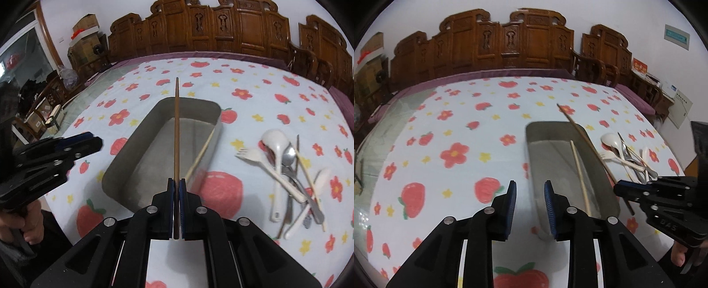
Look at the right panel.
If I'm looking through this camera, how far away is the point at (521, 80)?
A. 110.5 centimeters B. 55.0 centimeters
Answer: B
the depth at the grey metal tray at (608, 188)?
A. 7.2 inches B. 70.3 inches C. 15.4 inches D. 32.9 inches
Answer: A
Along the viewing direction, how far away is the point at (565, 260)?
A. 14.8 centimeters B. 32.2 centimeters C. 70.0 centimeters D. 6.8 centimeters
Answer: A
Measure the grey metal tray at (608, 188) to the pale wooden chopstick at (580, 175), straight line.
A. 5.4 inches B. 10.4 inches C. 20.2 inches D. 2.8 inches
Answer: D
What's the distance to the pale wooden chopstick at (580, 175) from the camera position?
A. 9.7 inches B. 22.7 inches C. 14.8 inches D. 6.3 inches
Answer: A
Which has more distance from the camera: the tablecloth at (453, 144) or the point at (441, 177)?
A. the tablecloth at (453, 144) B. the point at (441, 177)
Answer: A
